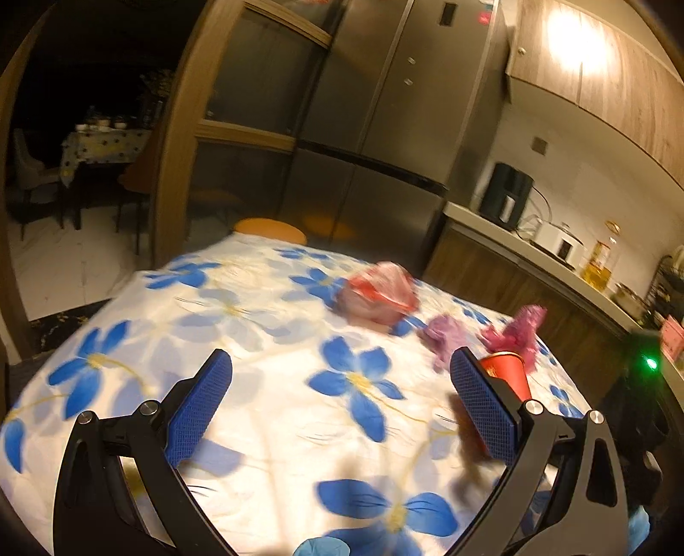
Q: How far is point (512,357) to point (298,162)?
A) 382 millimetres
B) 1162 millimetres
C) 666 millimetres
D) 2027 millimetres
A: B
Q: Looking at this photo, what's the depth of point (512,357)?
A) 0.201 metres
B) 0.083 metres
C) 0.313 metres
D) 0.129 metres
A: A
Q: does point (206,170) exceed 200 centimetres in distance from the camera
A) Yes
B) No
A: B
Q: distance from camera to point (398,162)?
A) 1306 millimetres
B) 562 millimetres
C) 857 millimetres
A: C
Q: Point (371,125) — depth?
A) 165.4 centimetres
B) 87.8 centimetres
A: B
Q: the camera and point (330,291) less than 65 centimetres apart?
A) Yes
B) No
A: A
